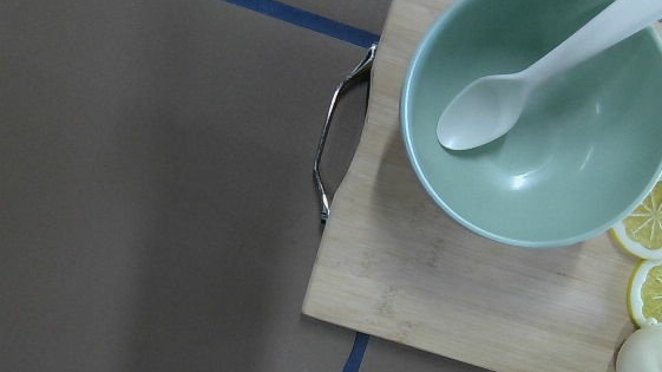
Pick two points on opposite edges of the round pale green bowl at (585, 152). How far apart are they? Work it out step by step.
Physical span ~ 13.5 cm
Edge pixels: (444, 14), (635, 205)
Span in pixels = sqrt((635 - 444)**2 + (205 - 14)**2) = 270 px
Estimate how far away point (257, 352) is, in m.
0.357
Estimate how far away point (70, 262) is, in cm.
34.9
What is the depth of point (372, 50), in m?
0.343
